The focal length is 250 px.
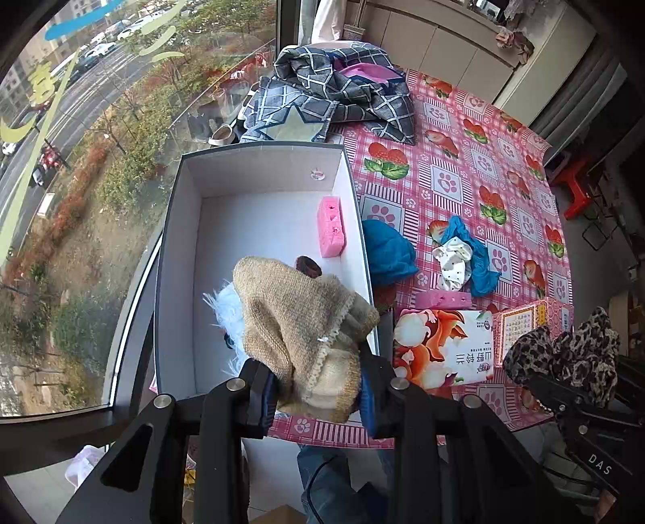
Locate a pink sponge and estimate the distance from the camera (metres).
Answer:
(331, 225), 0.298 metres

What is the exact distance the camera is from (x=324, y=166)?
1.007 feet

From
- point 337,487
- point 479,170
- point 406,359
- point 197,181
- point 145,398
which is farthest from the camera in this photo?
point 145,398

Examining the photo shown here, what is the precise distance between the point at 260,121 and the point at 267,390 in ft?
1.389

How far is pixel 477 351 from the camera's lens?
0.804 feet

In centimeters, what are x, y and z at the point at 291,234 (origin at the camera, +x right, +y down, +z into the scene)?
(-3.3, -5.5, 33.3)

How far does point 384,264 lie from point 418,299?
7.7cm

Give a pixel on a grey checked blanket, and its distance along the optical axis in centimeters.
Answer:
(335, 96), 37.0 centimeters

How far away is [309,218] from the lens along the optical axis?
343 millimetres

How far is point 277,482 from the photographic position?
0.647 metres

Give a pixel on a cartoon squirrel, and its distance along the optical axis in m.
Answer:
[440,346], 0.243 m

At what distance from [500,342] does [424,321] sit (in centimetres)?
12.8

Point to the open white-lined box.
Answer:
(258, 161)

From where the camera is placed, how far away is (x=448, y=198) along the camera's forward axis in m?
0.388

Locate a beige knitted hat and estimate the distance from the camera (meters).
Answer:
[298, 322], 0.086 meters

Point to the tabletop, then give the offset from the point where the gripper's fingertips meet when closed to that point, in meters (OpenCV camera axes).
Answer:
(464, 169), offset (0.310, -0.256, 0.287)

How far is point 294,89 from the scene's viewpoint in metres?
0.389

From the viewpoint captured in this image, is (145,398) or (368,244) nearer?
(368,244)

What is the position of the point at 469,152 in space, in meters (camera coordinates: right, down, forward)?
(0.355, -0.286, 0.442)

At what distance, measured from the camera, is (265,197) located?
1.133ft

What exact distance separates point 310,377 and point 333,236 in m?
0.228

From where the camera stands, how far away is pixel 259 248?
323 millimetres

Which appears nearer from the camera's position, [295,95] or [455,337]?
[455,337]
